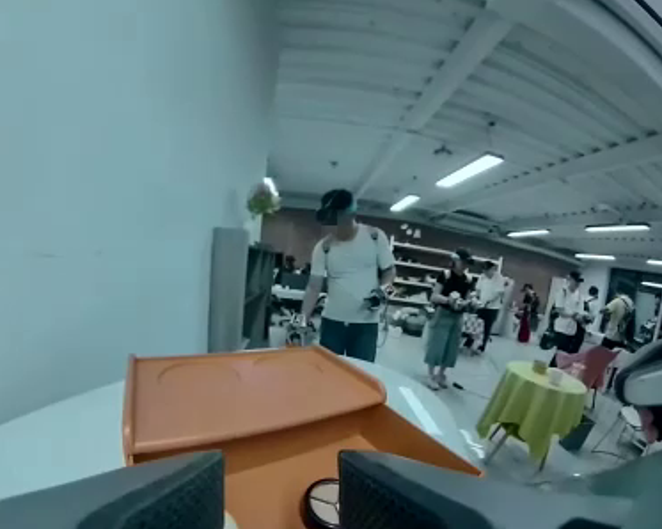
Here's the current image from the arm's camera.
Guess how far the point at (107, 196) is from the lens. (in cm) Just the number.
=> 36.5
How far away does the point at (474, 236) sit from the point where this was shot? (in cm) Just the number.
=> 471.2
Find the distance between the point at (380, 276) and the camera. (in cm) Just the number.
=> 149.1
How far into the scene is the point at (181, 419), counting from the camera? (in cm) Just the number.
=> 15.7
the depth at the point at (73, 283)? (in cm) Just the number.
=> 29.4
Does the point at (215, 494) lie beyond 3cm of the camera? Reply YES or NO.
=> YES
